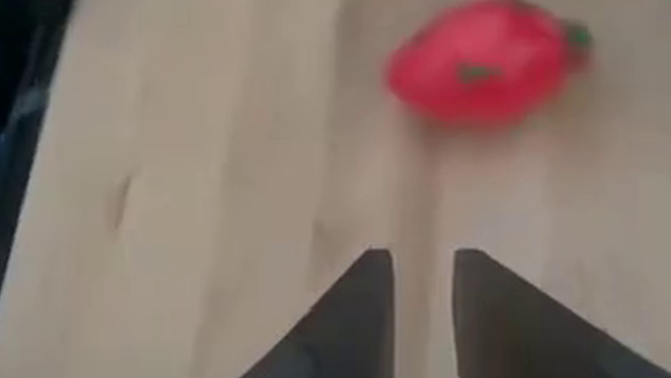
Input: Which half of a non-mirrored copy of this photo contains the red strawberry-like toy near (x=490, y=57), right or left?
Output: right
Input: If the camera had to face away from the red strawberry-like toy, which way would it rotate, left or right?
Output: left
